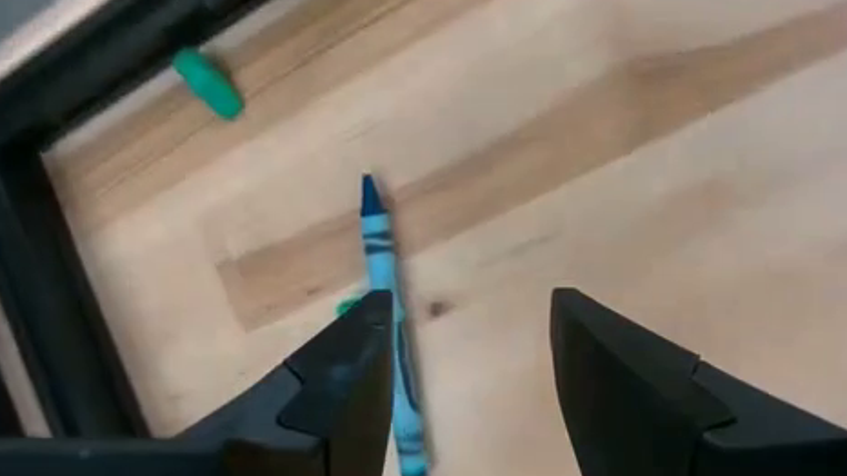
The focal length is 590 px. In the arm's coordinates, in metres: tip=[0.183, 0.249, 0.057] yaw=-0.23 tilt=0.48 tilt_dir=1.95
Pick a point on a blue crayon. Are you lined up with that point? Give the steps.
Blue crayon: pixel (373, 215)
Going straight down, the gripper lands at: (521, 291)
Error right in the picture ≈ -0.043 m
Error up in the picture ≈ 0.023 m
Picture right, in the arm's axes = (cos(yaw), sin(yaw)) = (cos(-0.23), sin(-0.23)) = (0.974, -0.228)
Picture up, in the arm's axes = (-sin(yaw), cos(yaw)) = (0.228, 0.974)
Move = error right · picture right + error up · picture up = -0.043 · (0.974, -0.228) + 0.023 · (0.228, 0.974) = (-0.037, 0.032) m
Goal = tip + move = (0.183, 0.249) + (-0.037, 0.032) = (0.146, 0.281) m
Length of the move = √((-0.037)² + 0.032²) = 0.049 m
Lined up (within 0.02 m)? 0.049 ≥ 0.02, so no
